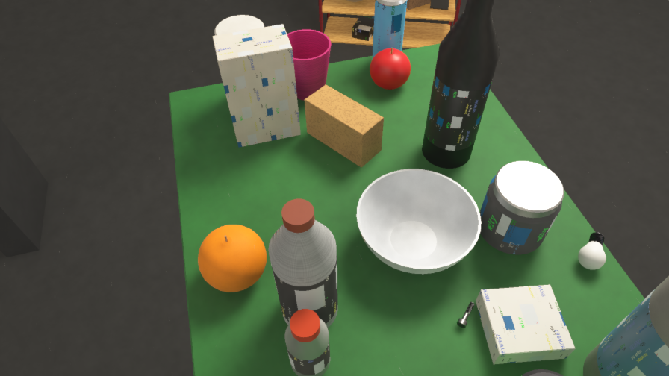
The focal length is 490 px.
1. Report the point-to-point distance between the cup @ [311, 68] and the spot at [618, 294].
About 53.8 centimetres.
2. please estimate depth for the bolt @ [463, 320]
About 58.0 centimetres.
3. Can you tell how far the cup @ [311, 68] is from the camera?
About 78.8 centimetres.
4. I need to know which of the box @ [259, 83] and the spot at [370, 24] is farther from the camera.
The spot at [370, 24].
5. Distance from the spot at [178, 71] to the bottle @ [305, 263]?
About 220.2 centimetres.
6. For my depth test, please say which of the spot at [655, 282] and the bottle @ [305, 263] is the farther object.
The spot at [655, 282].
